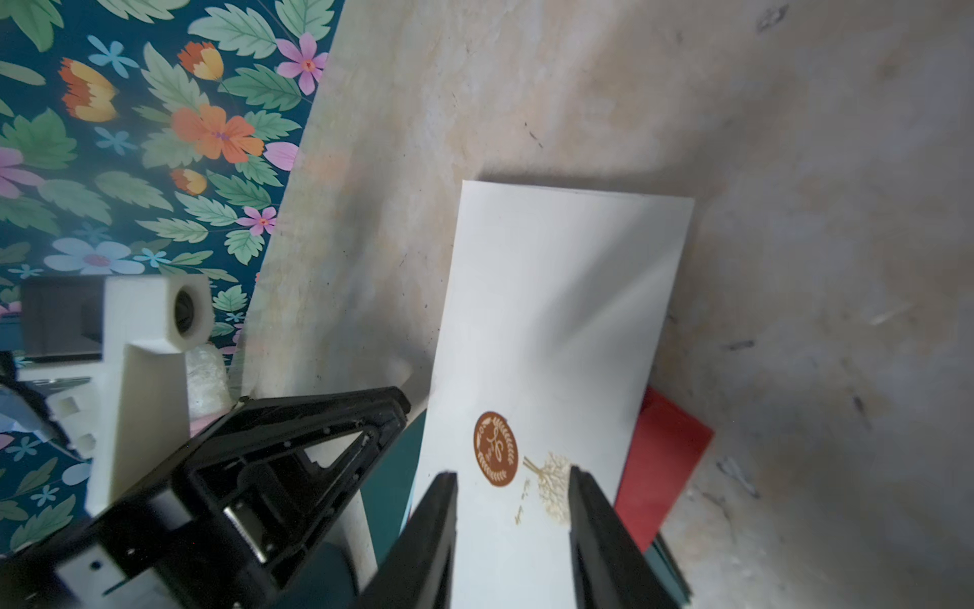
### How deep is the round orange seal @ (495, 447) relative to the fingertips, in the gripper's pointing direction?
It's 0.05 m.

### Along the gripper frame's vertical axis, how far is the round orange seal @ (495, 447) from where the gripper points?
It's 0.04 m down.

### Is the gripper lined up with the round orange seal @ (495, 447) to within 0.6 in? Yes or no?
no

